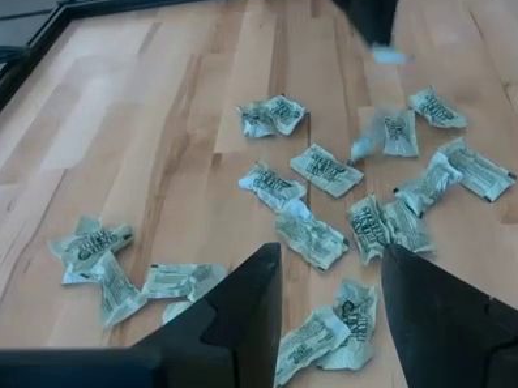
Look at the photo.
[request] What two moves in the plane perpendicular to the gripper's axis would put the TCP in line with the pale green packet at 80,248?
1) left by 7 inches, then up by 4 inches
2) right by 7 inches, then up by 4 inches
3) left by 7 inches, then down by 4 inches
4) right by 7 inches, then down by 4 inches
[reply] 3) left by 7 inches, then down by 4 inches
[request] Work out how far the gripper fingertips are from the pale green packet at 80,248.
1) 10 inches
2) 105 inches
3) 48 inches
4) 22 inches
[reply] 1) 10 inches
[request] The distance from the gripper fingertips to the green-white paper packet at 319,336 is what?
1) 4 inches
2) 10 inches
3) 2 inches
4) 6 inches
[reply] 4) 6 inches
